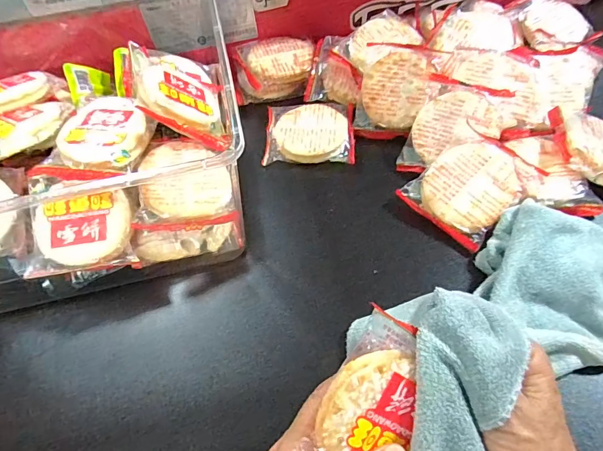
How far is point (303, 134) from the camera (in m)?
0.44
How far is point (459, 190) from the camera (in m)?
0.36
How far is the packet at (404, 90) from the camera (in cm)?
43.3
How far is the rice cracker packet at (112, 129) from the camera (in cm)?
36.7
